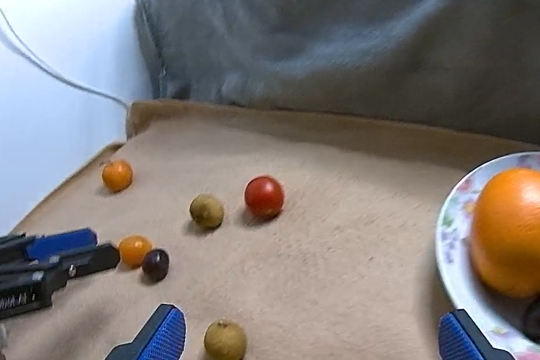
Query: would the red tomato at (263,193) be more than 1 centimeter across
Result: yes
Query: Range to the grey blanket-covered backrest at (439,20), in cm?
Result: The camera is 22.0 centimeters from the grey blanket-covered backrest at (439,20).
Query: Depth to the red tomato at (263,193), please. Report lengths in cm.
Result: The red tomato at (263,193) sits about 27.0 centimeters away.
